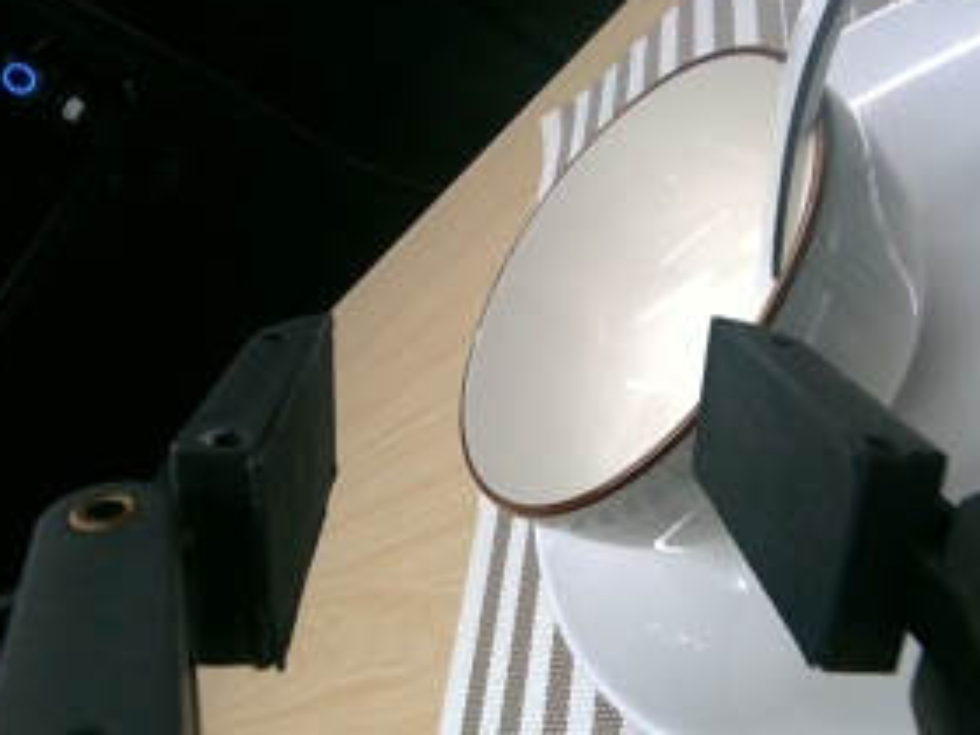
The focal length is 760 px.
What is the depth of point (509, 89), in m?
1.580
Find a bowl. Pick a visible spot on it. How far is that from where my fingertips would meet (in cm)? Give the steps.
Where the fingertips would meet: at (503, 359), depth: about 11.2 cm
Bowl: at (638, 257), depth: about 21.3 cm
Forward = object depth - fingertip depth = 21.3 - 11.2 = 10.1 cm
Right of the fingertips: about 4.6 cm
Down from the fingertips: about -2.3 cm
Total distance = sqrt(forward^2 + right^2 + down^2) = sqrt(10.1^2 + 4.6^2 + (-2.3)^2) = 11.3 cm
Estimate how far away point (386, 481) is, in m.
0.426
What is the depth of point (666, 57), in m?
0.368
